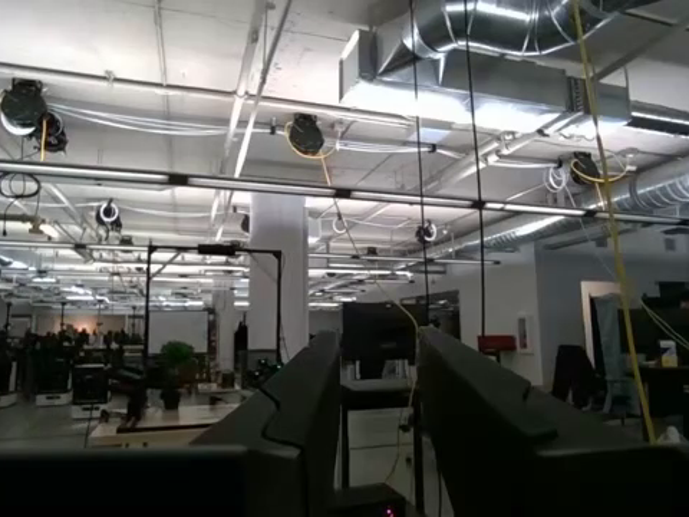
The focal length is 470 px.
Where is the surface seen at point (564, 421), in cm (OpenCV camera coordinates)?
(3.0, 2.2, 6.3)

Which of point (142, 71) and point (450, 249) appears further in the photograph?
point (450, 249)

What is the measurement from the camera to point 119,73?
2.77 metres

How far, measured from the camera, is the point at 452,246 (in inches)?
202.88

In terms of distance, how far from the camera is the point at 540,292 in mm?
5422

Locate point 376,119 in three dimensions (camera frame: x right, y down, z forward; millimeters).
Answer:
(222, -960, 3238)

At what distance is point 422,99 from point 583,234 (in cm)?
366.8

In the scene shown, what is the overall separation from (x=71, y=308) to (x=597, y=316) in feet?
19.46

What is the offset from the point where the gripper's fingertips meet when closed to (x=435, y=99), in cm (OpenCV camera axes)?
(47.5, -86.2, 237.6)

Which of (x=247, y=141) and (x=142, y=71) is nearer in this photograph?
(x=142, y=71)

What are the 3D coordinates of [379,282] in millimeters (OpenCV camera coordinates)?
(376, 257, 5051)

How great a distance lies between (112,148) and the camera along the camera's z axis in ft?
11.81

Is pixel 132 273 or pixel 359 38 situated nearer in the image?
pixel 359 38

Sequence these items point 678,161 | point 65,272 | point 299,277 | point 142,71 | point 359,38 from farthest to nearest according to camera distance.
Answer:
point 65,272 > point 678,161 > point 299,277 > point 142,71 > point 359,38

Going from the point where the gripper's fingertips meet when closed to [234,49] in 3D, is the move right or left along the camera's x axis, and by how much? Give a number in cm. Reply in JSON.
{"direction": "left", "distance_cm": 63.2}

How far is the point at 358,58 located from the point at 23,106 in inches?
83.88

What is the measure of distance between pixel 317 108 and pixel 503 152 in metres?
1.45

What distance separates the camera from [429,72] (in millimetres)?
2373

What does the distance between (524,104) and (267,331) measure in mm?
1946

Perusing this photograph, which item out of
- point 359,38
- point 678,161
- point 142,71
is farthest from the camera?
point 678,161

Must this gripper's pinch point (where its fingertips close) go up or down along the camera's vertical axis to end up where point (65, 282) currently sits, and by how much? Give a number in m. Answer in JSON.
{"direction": "down", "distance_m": 0.234}

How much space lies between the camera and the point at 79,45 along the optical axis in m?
2.52

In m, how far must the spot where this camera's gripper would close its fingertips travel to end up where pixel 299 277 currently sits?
3.19

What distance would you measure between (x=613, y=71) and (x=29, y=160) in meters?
3.90

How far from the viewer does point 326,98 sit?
9.980 ft

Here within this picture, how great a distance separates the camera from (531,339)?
17.348ft

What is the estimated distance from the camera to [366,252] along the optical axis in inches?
196.12
